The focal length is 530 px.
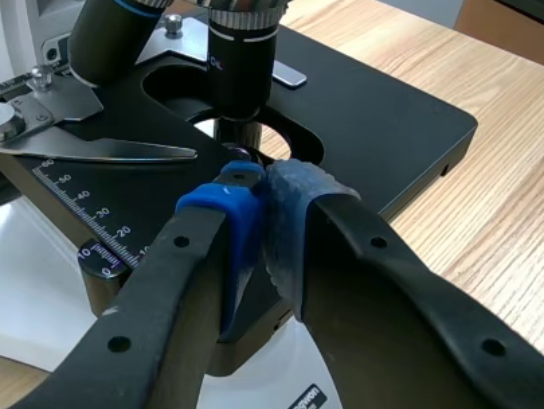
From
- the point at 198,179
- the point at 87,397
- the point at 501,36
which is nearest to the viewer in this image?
the point at 87,397

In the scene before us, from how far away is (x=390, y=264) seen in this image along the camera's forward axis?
9.0 cm

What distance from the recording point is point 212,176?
16.6 centimetres

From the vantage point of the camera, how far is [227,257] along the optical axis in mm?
110

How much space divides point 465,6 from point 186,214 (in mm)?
996

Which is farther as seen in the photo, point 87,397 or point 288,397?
point 288,397

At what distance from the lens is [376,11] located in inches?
27.54

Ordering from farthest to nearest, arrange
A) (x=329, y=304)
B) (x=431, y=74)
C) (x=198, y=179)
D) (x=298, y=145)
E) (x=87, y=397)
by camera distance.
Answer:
(x=431, y=74) → (x=298, y=145) → (x=198, y=179) → (x=329, y=304) → (x=87, y=397)

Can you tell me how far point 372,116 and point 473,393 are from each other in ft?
0.470

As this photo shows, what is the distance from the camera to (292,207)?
0.386 ft

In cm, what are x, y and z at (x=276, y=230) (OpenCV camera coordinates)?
(0.1, 0.6, 12.7)

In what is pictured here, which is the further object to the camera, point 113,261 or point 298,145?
point 298,145

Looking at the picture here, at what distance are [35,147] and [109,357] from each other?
0.121 meters

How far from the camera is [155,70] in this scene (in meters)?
0.208

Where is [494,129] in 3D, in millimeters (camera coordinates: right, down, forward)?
(214, -72, 529)

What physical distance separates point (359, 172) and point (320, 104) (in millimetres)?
39

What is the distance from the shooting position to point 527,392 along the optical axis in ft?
0.214

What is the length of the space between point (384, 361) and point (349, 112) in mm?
127

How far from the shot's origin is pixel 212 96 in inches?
7.23

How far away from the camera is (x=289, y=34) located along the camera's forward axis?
0.242m

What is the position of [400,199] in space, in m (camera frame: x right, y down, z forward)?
(0.041, -0.002, 0.173)

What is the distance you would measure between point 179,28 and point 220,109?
6.7 centimetres

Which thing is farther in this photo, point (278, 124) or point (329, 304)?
point (278, 124)
